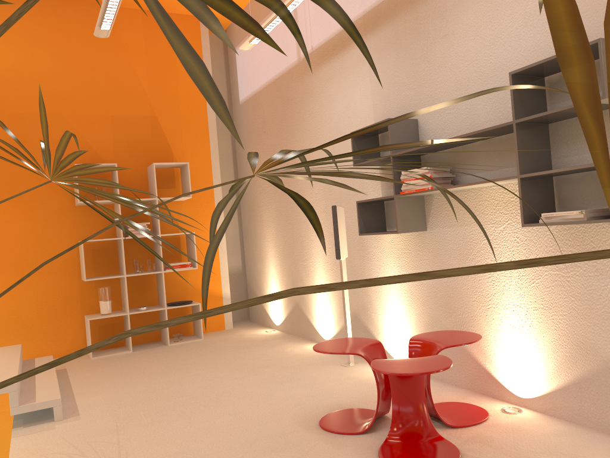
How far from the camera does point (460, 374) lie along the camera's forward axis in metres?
3.52

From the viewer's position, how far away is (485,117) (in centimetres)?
317

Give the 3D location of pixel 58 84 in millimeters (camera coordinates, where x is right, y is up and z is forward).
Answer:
(-2671, 1556, 5714)

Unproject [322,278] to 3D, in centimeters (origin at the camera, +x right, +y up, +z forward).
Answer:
(17, -48, 511)

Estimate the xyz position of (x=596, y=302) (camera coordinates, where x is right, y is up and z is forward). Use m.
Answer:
(1.45, -0.37, 2.63)

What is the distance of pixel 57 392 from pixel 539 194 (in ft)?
11.0

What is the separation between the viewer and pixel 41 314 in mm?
5551

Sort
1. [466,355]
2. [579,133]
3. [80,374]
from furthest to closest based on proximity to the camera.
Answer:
1. [80,374]
2. [466,355]
3. [579,133]

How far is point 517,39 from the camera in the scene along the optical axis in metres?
2.92

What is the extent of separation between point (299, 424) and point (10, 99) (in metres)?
4.60

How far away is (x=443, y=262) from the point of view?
358 centimetres

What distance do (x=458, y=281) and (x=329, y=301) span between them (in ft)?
5.77

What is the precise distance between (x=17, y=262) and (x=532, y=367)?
4.95 metres

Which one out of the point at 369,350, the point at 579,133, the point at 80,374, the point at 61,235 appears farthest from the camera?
the point at 61,235

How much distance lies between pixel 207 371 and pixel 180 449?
1632 mm

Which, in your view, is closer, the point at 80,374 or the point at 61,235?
the point at 80,374

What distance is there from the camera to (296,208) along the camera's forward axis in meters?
5.50

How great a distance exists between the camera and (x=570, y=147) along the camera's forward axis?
8.83 feet

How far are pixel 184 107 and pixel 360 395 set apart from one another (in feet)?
13.8

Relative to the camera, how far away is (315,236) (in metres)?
5.17

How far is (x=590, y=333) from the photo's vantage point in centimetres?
267

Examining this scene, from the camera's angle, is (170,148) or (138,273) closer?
(138,273)

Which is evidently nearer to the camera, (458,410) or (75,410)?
(458,410)
